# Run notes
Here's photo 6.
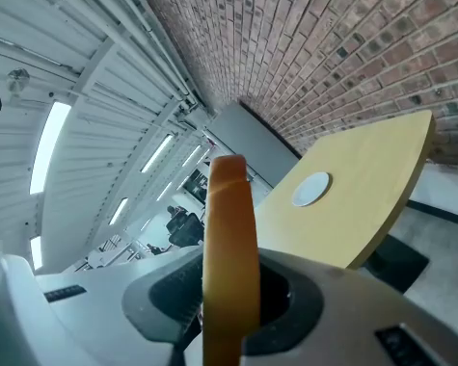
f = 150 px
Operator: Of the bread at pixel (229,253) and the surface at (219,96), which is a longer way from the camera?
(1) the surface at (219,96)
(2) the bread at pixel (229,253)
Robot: 1
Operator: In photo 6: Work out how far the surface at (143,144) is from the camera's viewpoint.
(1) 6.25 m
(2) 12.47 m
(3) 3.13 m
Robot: 3
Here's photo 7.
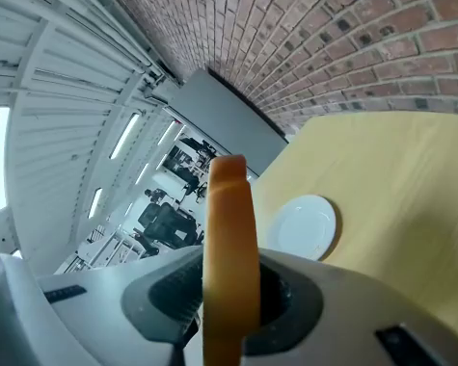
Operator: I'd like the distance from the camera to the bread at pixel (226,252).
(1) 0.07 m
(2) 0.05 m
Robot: 1
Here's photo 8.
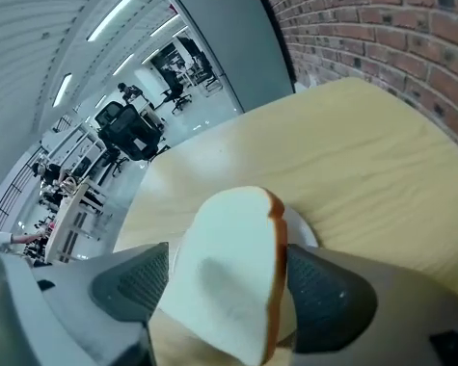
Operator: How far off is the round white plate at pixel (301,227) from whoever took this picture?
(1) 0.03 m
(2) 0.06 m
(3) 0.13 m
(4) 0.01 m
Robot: 3
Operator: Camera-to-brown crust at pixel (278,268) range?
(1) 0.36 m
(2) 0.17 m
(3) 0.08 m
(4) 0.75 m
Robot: 3
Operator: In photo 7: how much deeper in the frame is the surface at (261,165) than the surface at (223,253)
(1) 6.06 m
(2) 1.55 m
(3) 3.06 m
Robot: 2
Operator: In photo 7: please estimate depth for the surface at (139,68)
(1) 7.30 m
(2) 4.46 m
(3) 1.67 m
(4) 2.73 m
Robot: 3
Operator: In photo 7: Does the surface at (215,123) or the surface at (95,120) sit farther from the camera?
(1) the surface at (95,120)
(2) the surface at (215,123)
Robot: 1
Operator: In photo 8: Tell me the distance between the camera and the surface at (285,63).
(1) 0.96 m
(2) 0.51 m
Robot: 1
